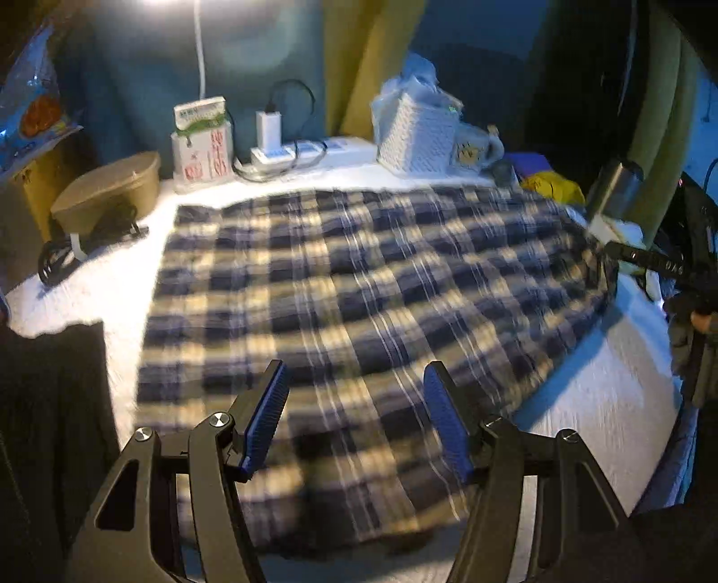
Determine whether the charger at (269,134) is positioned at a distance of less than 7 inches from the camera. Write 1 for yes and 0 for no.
0
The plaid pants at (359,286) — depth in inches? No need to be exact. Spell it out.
eight inches
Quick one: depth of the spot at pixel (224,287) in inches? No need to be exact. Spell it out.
seven inches
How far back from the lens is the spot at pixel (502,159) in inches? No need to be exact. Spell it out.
seventeen inches
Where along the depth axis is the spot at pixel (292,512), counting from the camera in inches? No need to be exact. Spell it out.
four inches
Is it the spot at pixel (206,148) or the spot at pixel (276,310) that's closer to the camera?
the spot at pixel (276,310)
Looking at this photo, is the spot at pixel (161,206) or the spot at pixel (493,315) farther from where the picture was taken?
the spot at pixel (161,206)
